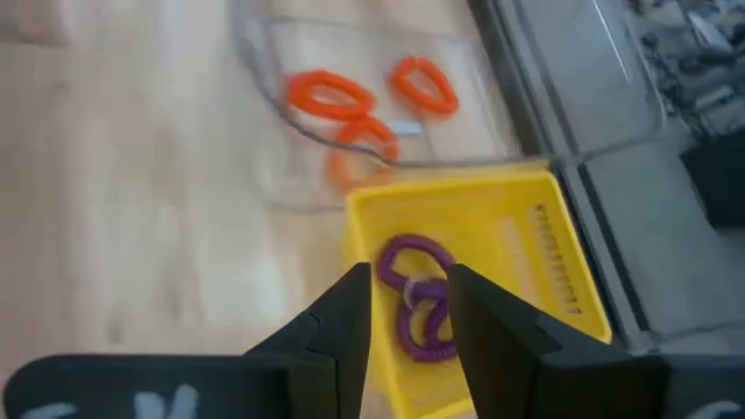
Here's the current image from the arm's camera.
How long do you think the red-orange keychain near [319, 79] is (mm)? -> about 56 mm
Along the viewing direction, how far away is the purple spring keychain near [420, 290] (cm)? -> about 21.1 cm
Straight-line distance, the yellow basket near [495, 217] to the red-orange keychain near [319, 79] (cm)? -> about 15.3 cm
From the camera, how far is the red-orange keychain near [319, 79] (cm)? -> about 24.6 cm
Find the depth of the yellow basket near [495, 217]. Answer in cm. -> about 27.0 cm
